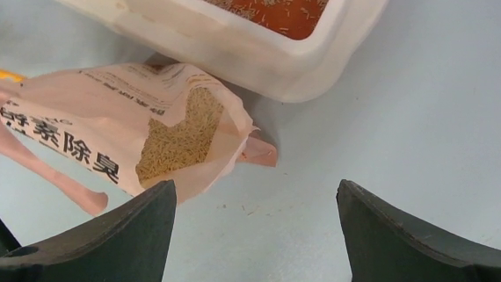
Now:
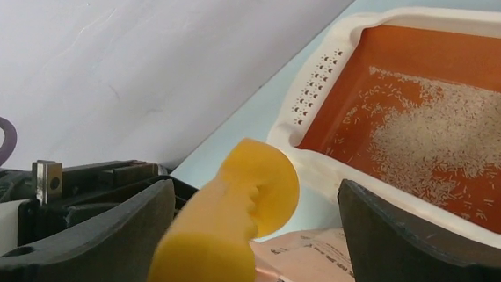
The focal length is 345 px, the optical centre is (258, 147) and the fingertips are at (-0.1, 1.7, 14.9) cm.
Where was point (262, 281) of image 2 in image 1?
out of view
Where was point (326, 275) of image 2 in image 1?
[98, 99]
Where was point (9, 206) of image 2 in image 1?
out of view
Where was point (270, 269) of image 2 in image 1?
out of view
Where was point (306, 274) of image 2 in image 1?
[65, 98]
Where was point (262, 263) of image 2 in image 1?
out of view
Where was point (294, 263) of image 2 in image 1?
[49, 88]
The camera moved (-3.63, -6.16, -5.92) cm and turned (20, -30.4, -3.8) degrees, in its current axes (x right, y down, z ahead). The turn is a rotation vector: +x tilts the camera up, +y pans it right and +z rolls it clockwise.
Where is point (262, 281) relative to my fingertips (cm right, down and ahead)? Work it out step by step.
Match in image 1: out of view, so can't triangulate
Depth by eye: about 26.3 cm
Right of the camera = (x - centre x) * depth / focal length = (262 - 258) * 26.3 / 345 = 0.3 cm
Down from the camera = (y - centre y) * depth / focal length = (281 - 147) * 26.3 / 345 = 10.2 cm
From the fingertips = (right, down, depth) - fingertips = (0.3, 10.2, 26.3) - (-0.1, 1.7, 14.9) = (0.4, 8.5, 11.4) cm
Between the fingers? no
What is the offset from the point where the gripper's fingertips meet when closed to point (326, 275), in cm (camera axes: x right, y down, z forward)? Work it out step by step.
Match in image 1: (98, 99)
Lens distortion: small
With the camera's turn undone = (98, 99) rotated by (-20, 30.4, 3.8) degrees = (292, 219)
Disparity in y = 219 - 275 = -56 px
Pixels from centre = 219 - 147 = 72 px
Depth = (focal length * move down - pixels from centre * move ahead) / disparity = (345 * (-6.16) - 72 * (-5.92)) / (-56) = (-2125.2 - (-426.24)) / (-56) = -1698.96 / (-56) = 30.3 cm
Right of the camera = (x - centre x) * depth / focal length = (326 - 258) * 30.3 / 345 = 6.0 cm
Down from the camera = (y - centre y) * depth / focal length = (275 - 147) * 30.3 / 345 = 11.2 cm
From the fingertips = (right, down, depth) - fingertips = (6.0, 11.2, 30.3) - (-0.1, 1.7, 14.9) = (6.1, 9.5, 15.4) cm
Between the fingers? no
